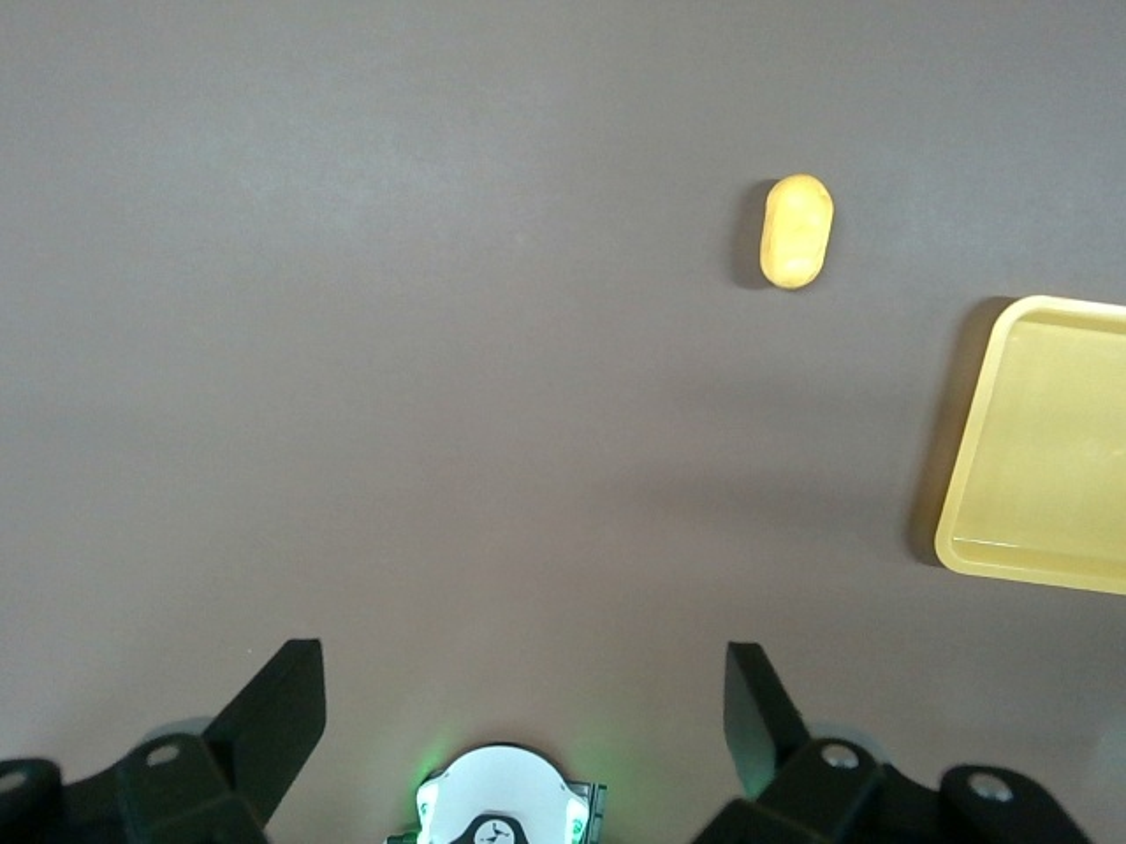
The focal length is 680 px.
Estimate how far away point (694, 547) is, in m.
0.66
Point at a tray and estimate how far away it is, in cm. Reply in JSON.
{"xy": [1033, 510], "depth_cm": 63.7}
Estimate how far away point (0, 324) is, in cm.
64.1
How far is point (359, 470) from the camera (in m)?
0.66
